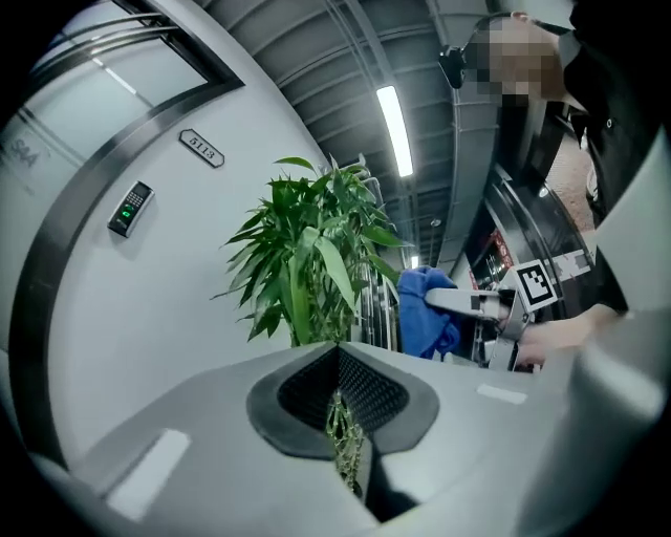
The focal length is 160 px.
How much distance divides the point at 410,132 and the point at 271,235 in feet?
7.690

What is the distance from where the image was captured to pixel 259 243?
1.486 feet

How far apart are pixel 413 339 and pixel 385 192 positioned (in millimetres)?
2834

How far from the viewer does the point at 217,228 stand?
1.932 ft

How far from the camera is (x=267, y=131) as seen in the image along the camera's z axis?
3.139 ft

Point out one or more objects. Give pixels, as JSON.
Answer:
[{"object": "strip light", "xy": [395, 116]}]

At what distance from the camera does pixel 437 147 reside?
1.719m

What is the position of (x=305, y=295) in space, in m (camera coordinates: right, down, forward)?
(-0.058, 0.059, 0.306)

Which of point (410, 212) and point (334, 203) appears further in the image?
point (410, 212)

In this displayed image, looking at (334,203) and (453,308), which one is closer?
(453,308)

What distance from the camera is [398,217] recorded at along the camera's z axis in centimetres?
302.7

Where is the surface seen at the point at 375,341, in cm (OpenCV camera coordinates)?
(73.8, 138.1, 265.4)

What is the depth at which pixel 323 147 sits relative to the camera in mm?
1911

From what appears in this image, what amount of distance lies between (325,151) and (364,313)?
245.9 cm

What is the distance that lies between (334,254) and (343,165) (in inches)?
94.68

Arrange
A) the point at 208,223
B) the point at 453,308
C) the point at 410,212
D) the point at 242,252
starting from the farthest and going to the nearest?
1. the point at 410,212
2. the point at 208,223
3. the point at 242,252
4. the point at 453,308

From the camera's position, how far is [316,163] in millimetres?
1655

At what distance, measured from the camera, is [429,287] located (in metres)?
0.212
